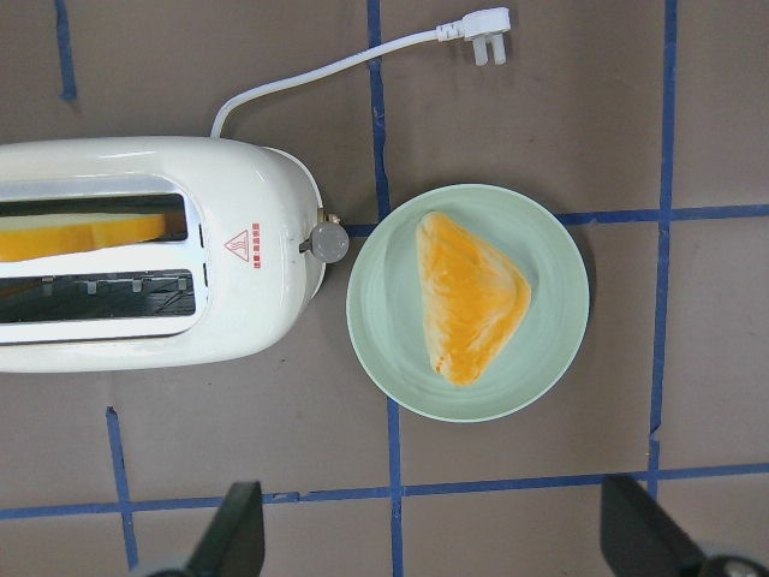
Prompt: Can you tell how far the plate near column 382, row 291 is from the camera?
Options: 0.470m | 0.153m | 0.324m | 0.223m
Response: 0.470m

Prompt: From the wrist camera, does the plate show up left or right of the gripper?
Options: right | left
Response: left

Prompt: In the tool frame, what's the up-or-down component of the offset to the plate from the tool axis?
Options: 0.027m down | 0.027m up
Response: 0.027m up

